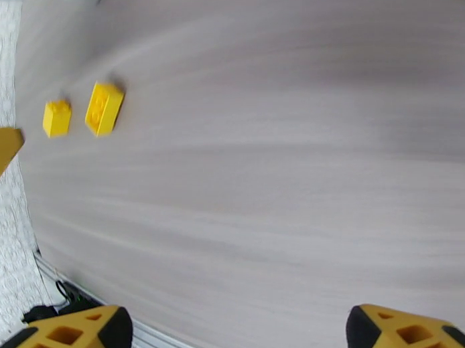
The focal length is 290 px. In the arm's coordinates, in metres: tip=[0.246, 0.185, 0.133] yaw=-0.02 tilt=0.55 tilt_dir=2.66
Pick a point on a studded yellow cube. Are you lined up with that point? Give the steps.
Studded yellow cube: pixel (57, 116)
Where the gripper would land: (330, 218)
Offset right in the picture ≈ -0.334 m
Offset up in the picture ≈ 0.086 m
Picture right, in the arm's axes = (cos(yaw), sin(yaw)) = (cos(-0.02), sin(-0.02)) = (1.000, -0.020)
Picture up, in the arm's axes = (-sin(yaw), cos(yaw)) = (0.020, 1.000)
Move = offset right × picture right + offset up × picture up = -0.334 × (1.000, -0.020) + 0.086 × (0.020, 1.000) = (-0.332, 0.093) m
Goal = tip + move = (0.246, 0.185) + (-0.332, 0.093) = (-0.086, 0.278) m
Distance to move = √((-0.332)² + 0.093²) = 0.345 m
Lined up (within 0.02 m)? 0.345 ≥ 0.02, so no
